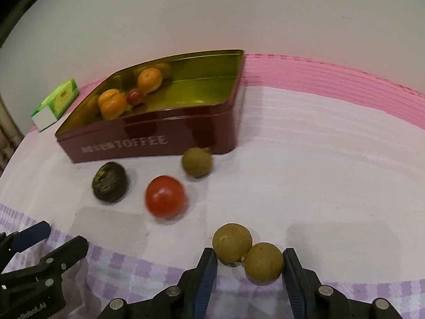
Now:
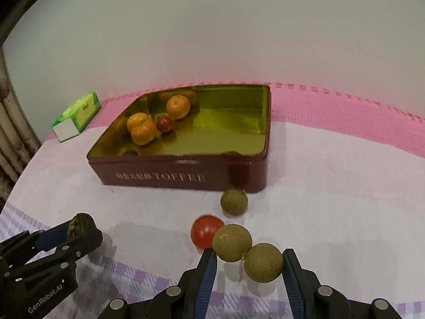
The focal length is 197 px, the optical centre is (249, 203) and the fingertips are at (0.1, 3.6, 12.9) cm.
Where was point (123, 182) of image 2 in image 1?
[89, 156]
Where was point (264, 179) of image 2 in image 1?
[233, 139]
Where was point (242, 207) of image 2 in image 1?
[206, 167]
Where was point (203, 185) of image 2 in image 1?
[165, 149]
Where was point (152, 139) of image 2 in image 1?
[122, 112]
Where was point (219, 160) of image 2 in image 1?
[180, 116]
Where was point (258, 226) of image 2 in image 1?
[227, 190]
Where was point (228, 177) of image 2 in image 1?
[192, 138]
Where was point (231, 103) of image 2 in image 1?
[205, 72]
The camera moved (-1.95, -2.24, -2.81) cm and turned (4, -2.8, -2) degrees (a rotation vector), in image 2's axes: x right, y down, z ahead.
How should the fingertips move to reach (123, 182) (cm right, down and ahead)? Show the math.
Same point in image 1: (89, 156)
Lens distortion: too large to triangulate
Depth by eye ≈ 21.2 cm
Right of the camera ≈ -15.9 cm
Down from the camera ≈ -2.7 cm
From the fingertips = (right, down, depth) - fingertips = (-15.9, -2.7, 21.2) - (0.1, 3.6, 12.9) = (-16.0, -6.3, 8.3) cm
Would closing now pinch that exact spot? no
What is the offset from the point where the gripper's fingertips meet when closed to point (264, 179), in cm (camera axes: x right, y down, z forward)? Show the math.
Same point in image 1: (233, 139)
Lens distortion: too large to triangulate
Depth by eye ≈ 19.9 cm
Right of the camera = (x - centre x) * depth / focal length = (264 - 249) * 19.9 / 197 = 1.5 cm
Down from the camera = (y - centre y) * depth / focal length = (179 - 203) * 19.9 / 197 = -2.4 cm
From the fingertips = (right, down, depth) - fingertips = (1.5, -2.4, 19.9) - (0.1, 3.6, 12.9) = (1.4, -6.0, 7.0) cm
Would closing now pinch that exact spot? no
